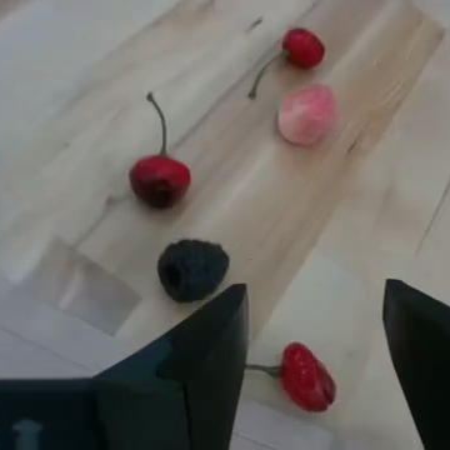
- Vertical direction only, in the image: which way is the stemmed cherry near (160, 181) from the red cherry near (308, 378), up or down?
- up
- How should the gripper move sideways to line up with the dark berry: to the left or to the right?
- left
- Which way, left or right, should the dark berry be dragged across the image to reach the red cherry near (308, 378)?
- right
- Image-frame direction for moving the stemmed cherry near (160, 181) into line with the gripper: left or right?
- right
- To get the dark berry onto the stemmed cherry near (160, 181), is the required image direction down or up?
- up
